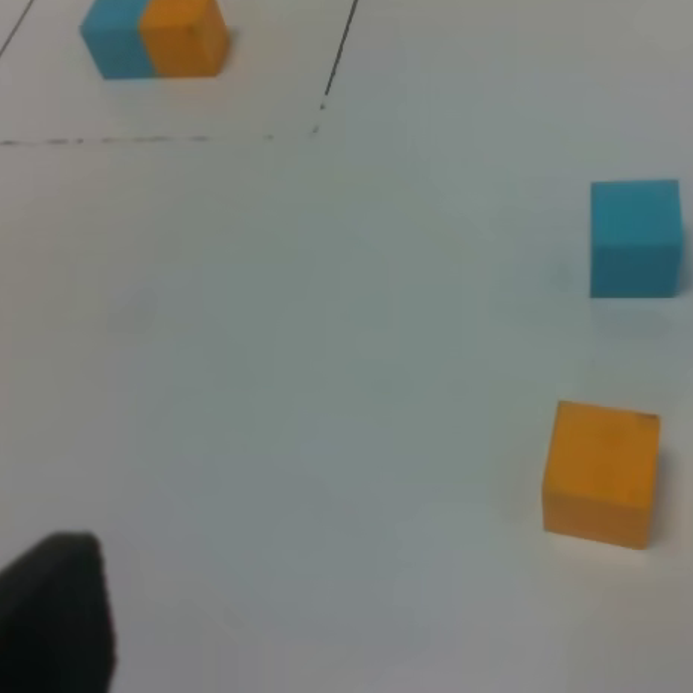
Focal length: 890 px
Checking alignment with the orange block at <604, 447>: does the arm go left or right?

right

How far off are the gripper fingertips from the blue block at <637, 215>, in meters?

approximately 0.329m

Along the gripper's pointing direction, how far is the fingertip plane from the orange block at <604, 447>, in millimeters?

approximately 210mm

